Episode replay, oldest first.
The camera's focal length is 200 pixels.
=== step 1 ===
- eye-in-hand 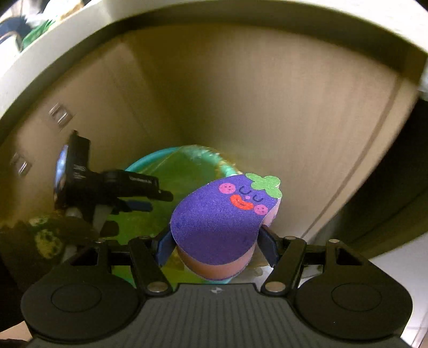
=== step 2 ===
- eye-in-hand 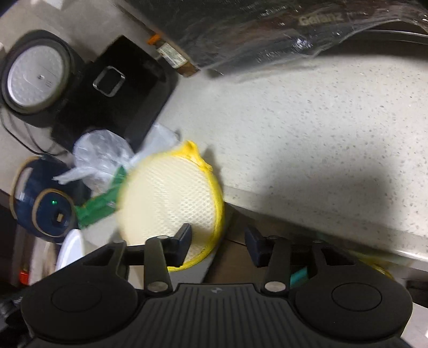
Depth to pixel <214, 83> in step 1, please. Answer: 25cm
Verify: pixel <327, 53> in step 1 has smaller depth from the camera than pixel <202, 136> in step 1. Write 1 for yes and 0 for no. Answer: 1
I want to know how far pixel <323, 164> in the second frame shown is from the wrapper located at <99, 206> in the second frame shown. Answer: 33cm
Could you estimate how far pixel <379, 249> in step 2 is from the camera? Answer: 8cm
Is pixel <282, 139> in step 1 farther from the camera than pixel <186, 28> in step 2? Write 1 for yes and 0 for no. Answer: 1
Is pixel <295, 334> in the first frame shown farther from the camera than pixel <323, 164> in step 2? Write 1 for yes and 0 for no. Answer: 0
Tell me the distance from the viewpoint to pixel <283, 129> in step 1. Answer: 24cm
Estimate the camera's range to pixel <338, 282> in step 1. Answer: 5cm
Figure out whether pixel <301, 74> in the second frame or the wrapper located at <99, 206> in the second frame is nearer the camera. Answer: pixel <301, 74> in the second frame
